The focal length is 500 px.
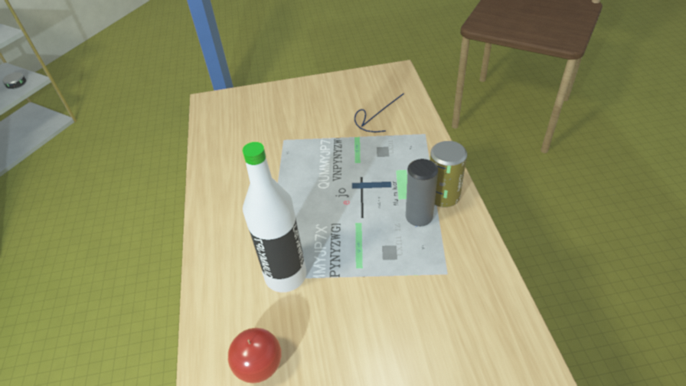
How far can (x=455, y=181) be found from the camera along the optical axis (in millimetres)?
933

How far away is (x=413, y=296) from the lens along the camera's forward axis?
33.69 inches

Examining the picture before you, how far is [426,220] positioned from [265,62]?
1934mm

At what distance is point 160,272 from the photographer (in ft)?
5.761

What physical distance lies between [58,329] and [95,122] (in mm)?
1109

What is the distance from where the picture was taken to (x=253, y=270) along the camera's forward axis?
35.96 inches

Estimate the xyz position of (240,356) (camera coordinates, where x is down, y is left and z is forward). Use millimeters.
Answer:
(236, 149, 727)

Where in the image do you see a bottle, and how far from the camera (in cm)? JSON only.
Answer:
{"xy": [272, 224], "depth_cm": 74.5}

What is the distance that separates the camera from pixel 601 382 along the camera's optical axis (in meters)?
1.402

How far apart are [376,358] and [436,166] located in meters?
0.337

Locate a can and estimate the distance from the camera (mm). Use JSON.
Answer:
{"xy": [449, 171], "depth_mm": 911}

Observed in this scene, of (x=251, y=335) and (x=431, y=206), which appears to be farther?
(x=431, y=206)

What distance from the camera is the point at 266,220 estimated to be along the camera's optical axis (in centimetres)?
74.0

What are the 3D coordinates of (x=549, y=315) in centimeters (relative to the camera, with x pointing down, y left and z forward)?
(37.9, -63.6, 155.0)

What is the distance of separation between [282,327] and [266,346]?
96 mm

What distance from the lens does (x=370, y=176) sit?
41.68 inches

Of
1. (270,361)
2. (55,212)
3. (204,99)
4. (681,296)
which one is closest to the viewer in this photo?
(270,361)

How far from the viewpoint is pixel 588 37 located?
1.768 metres

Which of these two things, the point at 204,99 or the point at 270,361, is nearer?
the point at 270,361
